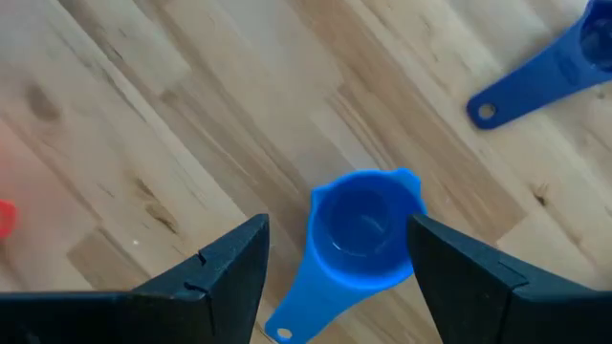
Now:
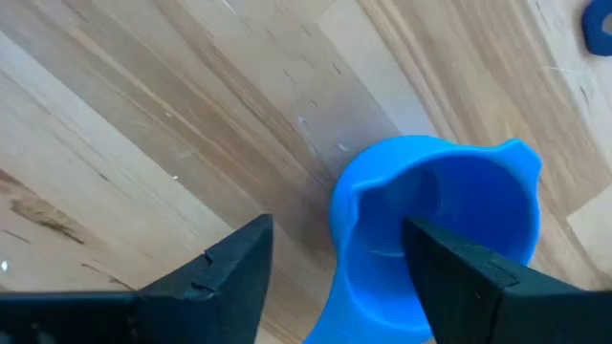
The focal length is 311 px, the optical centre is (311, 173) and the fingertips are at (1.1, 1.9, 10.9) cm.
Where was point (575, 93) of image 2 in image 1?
[474, 151]
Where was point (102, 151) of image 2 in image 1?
[196, 181]
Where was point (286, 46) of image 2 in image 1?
[293, 127]
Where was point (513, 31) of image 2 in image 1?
[425, 118]
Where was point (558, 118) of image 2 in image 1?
[468, 168]
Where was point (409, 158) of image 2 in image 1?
[343, 174]
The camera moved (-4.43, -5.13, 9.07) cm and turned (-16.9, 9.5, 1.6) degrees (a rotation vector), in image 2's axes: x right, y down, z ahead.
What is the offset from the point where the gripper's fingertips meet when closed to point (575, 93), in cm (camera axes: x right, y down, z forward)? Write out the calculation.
Match in image 1: (474, 151)
Lens distortion: small
With the camera's turn undone = (474, 151) rotated by (16.9, -9.5, -1.6) degrees = (419, 55)
Disparity in x = 419 − 575 = -156 px
Pixels from centre = 419 − 311 = 108 px
Depth = (focal length × move right − pixels from centre × move ahead) / disparity = (311 × (-4.43) − 108 × 9.07) / (-156) = (-1377.73 − 979.56) / (-156) = -2357.29 / (-156) = 15.1 cm
Right of the camera ≈ 13.0 cm
Down from the camera ≈ -3.9 cm
Offset = (right, down, depth) − fingertips = (13.0, -3.9, 15.1) − (1.1, 1.9, 10.9) = (11.9, -5.8, 4.2) cm
Between the fingers? no
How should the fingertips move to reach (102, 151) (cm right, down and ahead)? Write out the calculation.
Match in image 1: (196, 181)
Lens distortion: small
With the camera's turn undone = (196, 181) rotated by (16.9, -9.5, -1.6) degrees = (126, 88)
Disparity in y = 88 − 151 = -63 px
Pixels from centre = 88 − 173 = -85 px
Depth = (focal length × move down − pixels from centre × move ahead) / disparity = (311 × (-5.13) − (-85) × 9.07) / (-63) = (-1595.43 − (-770.95)) / (-63) = -824.48 / (-63) = 13.1 cm
Right of the camera = (x − centre x) × depth / focal length = (102 − 311) × 13.1 / 311 = -8.8 cm
Down from the camera = (y − centre y) × depth / focal length = (151 − 173) × 13.1 / 311 = -0.9 cm
Offset = (right, down, depth) − fingertips = (-8.8, -0.9, 13.1) − (1.1, 1.9, 10.9) = (-9.9, -2.8, 2.2) cm
Between the fingers? no
